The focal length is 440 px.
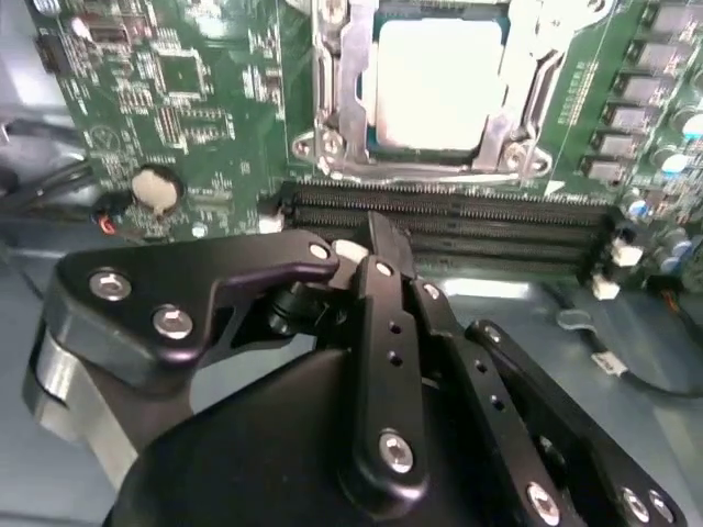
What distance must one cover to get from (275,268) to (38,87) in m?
0.167

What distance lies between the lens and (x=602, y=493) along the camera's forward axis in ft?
0.258

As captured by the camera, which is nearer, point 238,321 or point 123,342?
point 123,342

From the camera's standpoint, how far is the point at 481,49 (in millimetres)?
140

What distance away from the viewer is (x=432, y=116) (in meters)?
0.156

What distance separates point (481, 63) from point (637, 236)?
0.303 ft

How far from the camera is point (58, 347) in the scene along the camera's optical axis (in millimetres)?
67

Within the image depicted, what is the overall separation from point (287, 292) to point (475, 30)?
0.103m

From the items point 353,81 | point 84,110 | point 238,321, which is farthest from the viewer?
point 84,110

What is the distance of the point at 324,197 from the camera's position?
19.0cm

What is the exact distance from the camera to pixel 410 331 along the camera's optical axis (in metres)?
0.095

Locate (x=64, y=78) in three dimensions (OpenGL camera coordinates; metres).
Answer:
(-0.112, 0.071, -0.168)

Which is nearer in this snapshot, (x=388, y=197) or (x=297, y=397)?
(x=297, y=397)

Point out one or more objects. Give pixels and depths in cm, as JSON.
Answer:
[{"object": "socket", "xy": [331, 99], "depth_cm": 15.8}]

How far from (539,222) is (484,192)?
29 millimetres

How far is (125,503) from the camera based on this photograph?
0.050m

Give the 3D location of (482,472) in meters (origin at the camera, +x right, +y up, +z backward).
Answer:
(0.022, -0.035, -0.072)

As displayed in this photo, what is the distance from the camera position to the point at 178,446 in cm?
5.7
